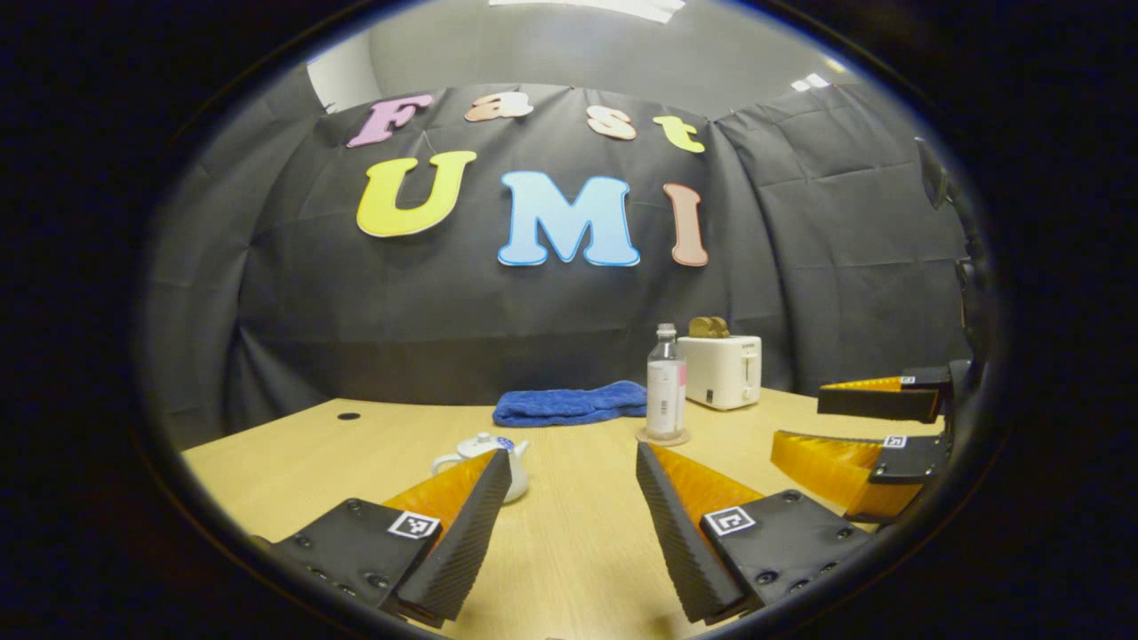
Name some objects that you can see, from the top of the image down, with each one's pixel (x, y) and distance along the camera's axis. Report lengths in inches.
1. colorful wall letter: [613, 123], 30.8 in
2. colorful wall letter: [677, 132], 32.5 in
3. colorful wall letter: [599, 208], 28.9 in
4. colorful wall letter: [378, 215], 23.7 in
5. colorful wall letter: [688, 250], 30.6 in
6. clear plastic bottle: [666, 363], 16.1 in
7. white toaster: [723, 373], 20.2 in
8. blue towel: [622, 397], 24.0 in
9. white teapot: [469, 448], 10.4 in

